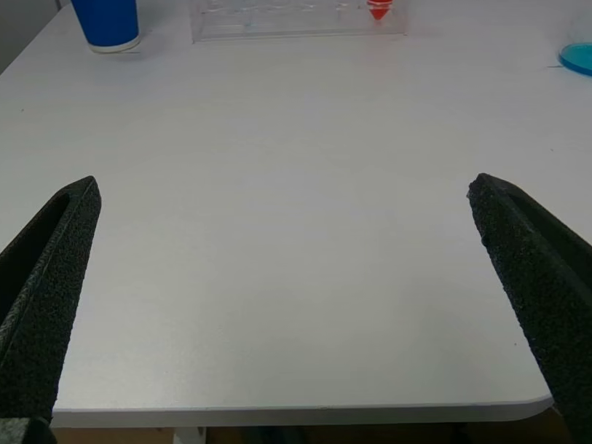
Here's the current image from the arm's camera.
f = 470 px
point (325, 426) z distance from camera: 9 inches
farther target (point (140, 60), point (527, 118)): point (140, 60)
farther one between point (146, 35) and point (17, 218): point (146, 35)
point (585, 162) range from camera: 14 inches
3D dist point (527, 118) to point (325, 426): 12 inches
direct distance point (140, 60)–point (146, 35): 3 inches
